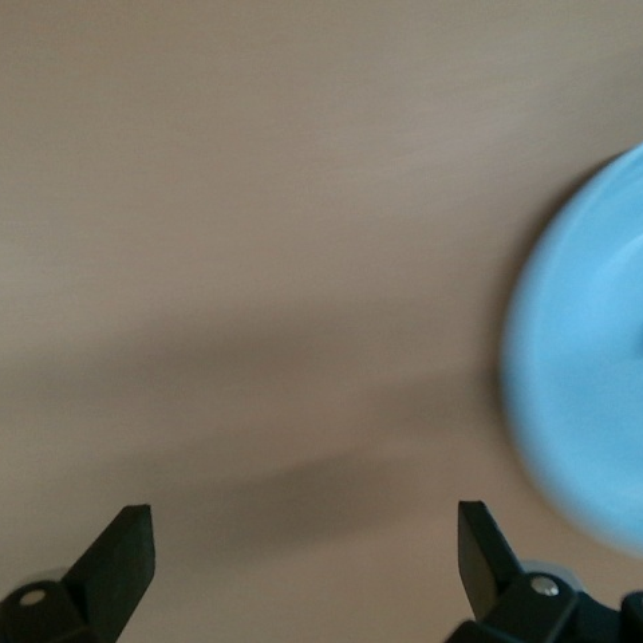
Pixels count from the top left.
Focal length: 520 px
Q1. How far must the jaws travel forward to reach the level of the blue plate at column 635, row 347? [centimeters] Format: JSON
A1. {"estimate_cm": 7.9}

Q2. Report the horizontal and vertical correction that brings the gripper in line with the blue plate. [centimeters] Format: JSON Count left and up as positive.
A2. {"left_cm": -14.9, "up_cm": 4.0}

